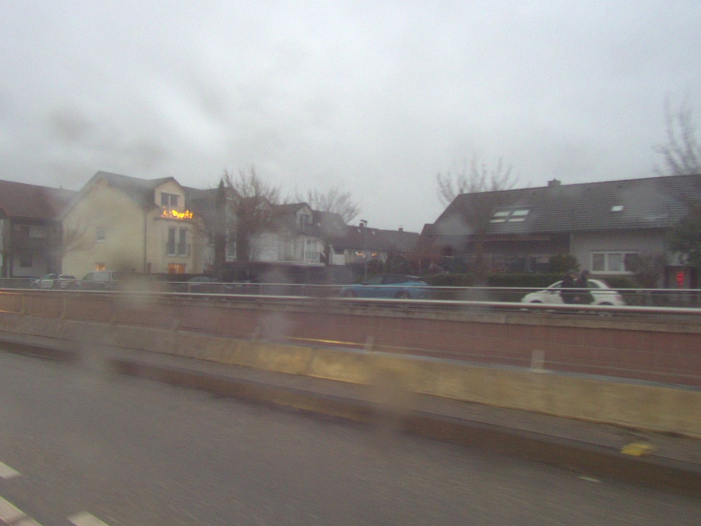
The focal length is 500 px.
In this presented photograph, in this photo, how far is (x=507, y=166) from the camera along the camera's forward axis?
15746 millimetres

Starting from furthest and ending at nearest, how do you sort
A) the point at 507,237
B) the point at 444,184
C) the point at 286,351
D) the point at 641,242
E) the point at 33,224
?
1. the point at 33,224
2. the point at 507,237
3. the point at 641,242
4. the point at 286,351
5. the point at 444,184

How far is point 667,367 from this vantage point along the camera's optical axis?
11616 mm

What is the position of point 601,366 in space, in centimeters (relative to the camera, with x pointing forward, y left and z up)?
(1233, -589, -239)

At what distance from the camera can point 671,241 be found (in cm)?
2628

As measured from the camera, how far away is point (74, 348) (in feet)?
30.6

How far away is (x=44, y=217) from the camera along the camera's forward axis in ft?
154

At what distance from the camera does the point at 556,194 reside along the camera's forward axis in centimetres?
3704

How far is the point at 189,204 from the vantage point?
42.7m

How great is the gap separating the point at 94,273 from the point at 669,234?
37.1m

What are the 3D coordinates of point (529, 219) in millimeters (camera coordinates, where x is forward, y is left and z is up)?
(34293, -11839, 2801)

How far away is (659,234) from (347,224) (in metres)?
20.7

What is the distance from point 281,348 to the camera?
17.9 meters

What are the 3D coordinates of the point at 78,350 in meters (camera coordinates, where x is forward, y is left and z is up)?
(9.38, 5.36, -1.67)

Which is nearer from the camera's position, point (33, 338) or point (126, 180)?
point (33, 338)

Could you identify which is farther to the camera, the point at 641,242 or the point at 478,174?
the point at 641,242

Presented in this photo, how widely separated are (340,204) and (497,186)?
5.60 meters

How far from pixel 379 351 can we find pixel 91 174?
32.9 metres

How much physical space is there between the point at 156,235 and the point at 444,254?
71.9ft

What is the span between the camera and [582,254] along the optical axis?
105 feet

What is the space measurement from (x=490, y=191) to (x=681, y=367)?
690 centimetres

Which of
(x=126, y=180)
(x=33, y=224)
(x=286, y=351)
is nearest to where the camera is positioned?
(x=286, y=351)

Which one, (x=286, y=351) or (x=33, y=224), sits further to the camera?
(x=33, y=224)
